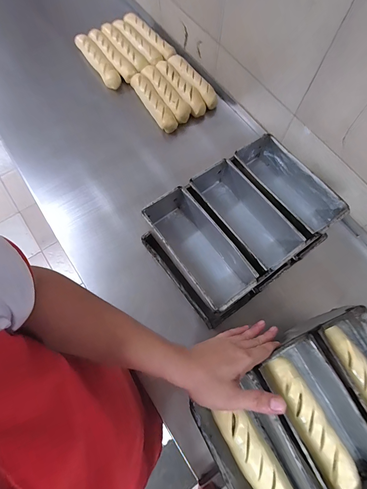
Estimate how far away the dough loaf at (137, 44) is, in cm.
86.6
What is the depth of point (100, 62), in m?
0.814
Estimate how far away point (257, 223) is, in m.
0.508
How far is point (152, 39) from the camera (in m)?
0.856
